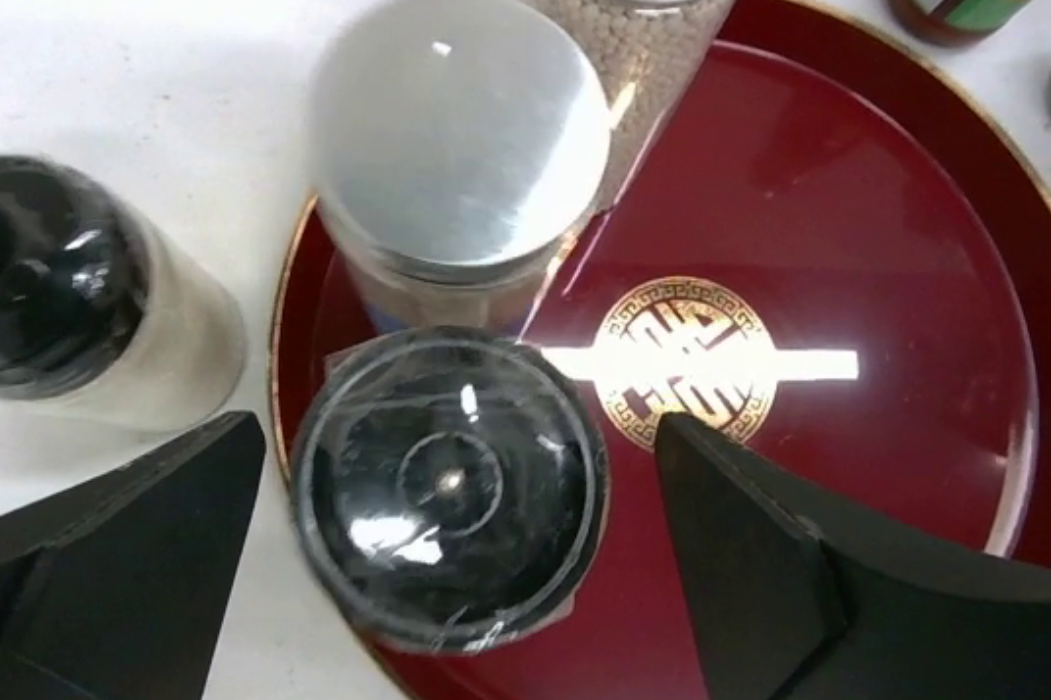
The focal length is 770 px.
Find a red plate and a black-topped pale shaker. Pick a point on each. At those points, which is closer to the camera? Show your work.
Red plate: pixel (887, 453), depth ≈ 28.7 cm
Black-topped pale shaker: pixel (450, 453), depth ≈ 14.8 cm
Compare the depths: 14.8 < 28.7
Closer to the camera: black-topped pale shaker
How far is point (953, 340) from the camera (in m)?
0.296
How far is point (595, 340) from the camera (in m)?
0.290
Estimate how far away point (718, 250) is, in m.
0.300
